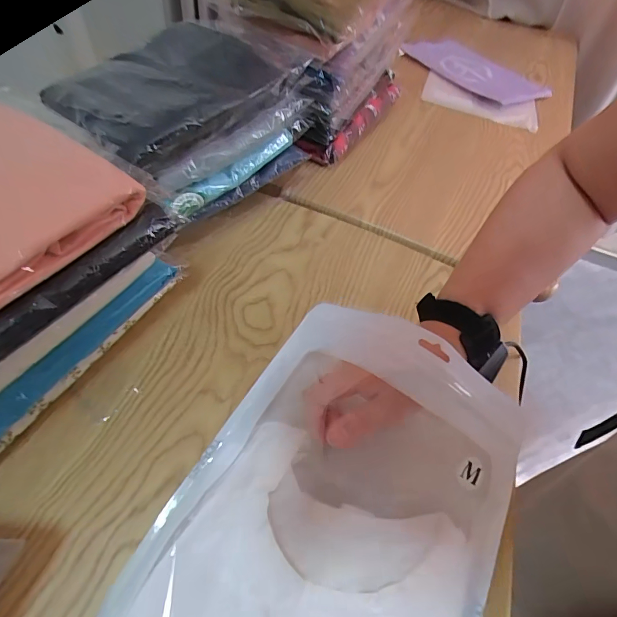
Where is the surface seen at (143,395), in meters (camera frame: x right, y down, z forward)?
(-0.148, 0.078, 0.352)

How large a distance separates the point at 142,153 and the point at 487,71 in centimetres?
94.3

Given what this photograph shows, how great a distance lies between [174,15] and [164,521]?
1698mm

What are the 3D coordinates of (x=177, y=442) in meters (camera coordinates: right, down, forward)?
(-0.111, 0.114, 0.332)

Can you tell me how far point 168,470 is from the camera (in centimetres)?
31.8

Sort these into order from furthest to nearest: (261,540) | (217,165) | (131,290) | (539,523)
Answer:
(539,523) → (217,165) → (131,290) → (261,540)

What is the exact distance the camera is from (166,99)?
379 mm

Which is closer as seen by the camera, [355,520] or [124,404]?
[355,520]

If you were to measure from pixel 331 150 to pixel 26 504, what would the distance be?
539mm

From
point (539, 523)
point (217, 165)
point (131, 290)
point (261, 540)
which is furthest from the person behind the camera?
point (539, 523)

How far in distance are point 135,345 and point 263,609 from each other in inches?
9.71

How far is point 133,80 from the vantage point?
0.400 meters

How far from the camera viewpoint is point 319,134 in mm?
561

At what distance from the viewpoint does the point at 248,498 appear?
0.277 m

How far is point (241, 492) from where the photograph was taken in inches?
10.97

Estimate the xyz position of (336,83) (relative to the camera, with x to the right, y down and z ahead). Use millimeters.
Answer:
(37, -297, 514)

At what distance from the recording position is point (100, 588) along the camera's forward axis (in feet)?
0.879

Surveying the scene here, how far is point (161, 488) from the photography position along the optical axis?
1.016ft

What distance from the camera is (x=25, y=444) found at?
0.315 m

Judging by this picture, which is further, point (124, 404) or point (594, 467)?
point (594, 467)

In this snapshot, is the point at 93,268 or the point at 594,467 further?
the point at 594,467

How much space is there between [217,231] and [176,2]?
4.438ft

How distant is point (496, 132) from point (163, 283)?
2.336 feet
